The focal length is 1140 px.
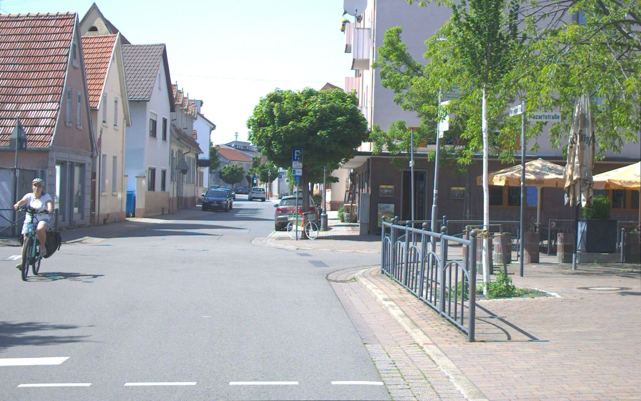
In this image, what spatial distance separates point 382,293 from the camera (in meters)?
16.5

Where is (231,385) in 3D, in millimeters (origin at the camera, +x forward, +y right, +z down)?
(8542, -650, 1404)

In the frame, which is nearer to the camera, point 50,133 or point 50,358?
point 50,358

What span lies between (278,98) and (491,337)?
91.4 ft

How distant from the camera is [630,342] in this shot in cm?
1070

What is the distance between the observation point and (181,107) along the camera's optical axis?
65.7 m

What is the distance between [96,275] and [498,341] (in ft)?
35.6

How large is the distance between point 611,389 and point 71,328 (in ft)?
21.3

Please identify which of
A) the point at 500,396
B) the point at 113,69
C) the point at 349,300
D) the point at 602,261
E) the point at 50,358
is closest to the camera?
the point at 500,396

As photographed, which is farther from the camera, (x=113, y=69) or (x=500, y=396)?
(x=113, y=69)

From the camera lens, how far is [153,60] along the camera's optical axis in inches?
2374

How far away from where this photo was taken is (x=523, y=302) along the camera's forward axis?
14.5 meters

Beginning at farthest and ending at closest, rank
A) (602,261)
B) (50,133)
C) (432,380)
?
(50,133)
(602,261)
(432,380)

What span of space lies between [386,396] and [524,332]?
3878mm

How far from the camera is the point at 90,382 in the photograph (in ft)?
28.2

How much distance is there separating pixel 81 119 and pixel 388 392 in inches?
1308

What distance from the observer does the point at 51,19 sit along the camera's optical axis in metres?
41.1

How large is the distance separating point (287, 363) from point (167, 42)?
175ft

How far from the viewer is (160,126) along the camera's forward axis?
191 ft

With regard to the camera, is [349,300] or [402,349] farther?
[349,300]

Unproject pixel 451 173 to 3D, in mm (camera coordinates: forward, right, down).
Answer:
(40343, 4695, -790)

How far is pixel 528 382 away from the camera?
859cm

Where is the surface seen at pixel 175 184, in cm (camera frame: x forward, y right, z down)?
(6493, -811, -68)
